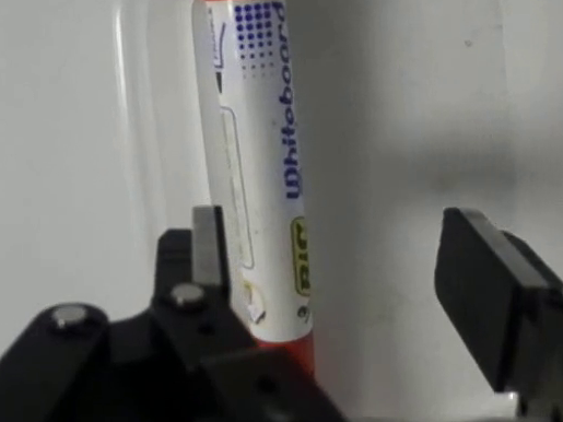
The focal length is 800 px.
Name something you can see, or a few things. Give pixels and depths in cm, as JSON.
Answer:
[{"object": "red marker", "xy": [262, 142], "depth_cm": 20.1}]

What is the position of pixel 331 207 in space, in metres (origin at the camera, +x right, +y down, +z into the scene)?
(0.014, -0.001, 0.225)

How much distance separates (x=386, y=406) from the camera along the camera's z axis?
0.805 feet

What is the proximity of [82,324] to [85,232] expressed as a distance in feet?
0.344

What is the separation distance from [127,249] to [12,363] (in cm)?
11.6

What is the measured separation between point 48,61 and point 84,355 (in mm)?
117

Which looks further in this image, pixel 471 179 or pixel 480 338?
pixel 471 179

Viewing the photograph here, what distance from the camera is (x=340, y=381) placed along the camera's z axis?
0.792 ft

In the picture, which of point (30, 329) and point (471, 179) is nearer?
point (30, 329)

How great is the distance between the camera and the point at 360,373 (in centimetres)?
24.1

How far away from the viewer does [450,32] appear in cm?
21.5

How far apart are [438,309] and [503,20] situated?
83 millimetres

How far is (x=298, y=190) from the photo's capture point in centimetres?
20.9

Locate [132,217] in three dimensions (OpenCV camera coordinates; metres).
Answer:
(-0.042, 0.002, 0.220)

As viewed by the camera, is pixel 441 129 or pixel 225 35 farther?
pixel 441 129

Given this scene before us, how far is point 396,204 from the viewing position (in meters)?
0.227

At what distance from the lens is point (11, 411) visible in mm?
98

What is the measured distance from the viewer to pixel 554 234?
9.26 inches
